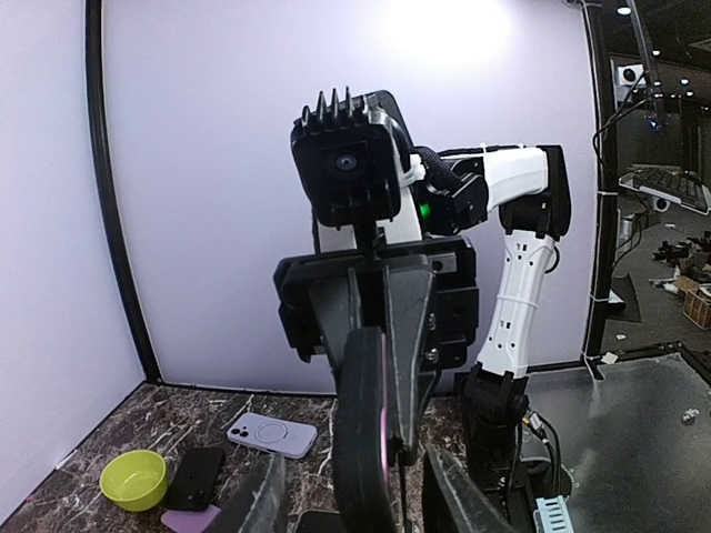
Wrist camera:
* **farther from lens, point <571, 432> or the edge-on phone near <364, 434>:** point <571, 432>
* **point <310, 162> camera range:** 13.7 cm
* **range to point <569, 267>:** 63.3 cm
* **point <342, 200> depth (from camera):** 15.0 cm
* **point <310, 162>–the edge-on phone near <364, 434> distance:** 9.7 cm
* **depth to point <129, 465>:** 48.5 cm
